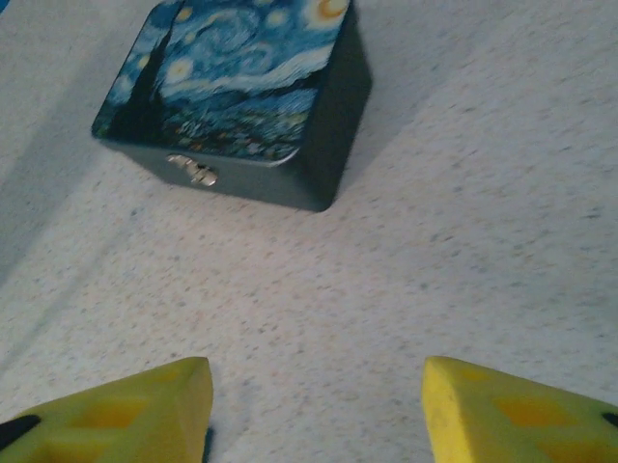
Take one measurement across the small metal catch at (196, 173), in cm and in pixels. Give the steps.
True size ≈ 3.5 cm
Opposite edges: (167, 159), (215, 183)
Apparent size = √((215 − 167)² + (183 − 159)²) = 54 px
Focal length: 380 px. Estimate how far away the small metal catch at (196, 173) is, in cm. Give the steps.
Distance from the camera = focal length × true size ÷ apparent size = 380 × 3.5 ÷ 54 = 24.6 cm
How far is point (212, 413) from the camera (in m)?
0.25
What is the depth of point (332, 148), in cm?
24.3
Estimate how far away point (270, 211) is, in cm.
28.6
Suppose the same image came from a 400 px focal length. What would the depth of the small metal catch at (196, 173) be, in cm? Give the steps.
Distance from the camera = focal length × true size ÷ apparent size = 400 × 3.5 ÷ 54 = 25.9 cm
